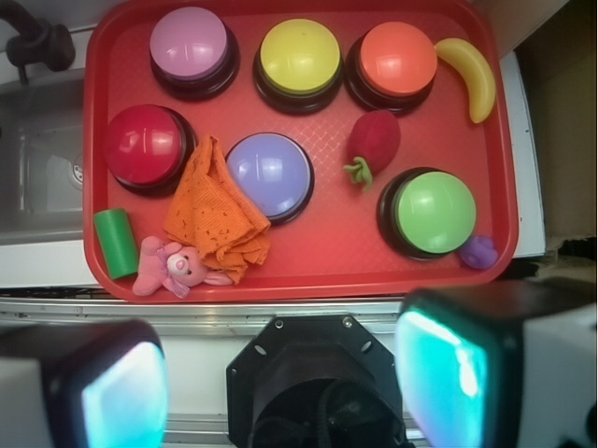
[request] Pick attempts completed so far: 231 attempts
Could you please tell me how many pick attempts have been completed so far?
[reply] So far, 231 pick attempts have been completed.
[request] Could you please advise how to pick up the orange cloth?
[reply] Pinch a raised fold and lift gently
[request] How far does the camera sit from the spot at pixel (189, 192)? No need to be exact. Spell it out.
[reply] Twenty-seven centimetres
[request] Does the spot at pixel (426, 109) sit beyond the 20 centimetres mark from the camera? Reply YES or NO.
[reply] YES
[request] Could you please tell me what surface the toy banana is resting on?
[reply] A red plastic tray
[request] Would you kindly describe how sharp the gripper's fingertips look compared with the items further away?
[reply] The fingertips near the camera look blurry, while the items further away are fairly clear.
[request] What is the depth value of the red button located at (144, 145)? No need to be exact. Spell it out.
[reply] Twenty-seven centimetres
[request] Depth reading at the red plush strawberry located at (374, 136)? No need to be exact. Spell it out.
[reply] Twenty-six centimetres
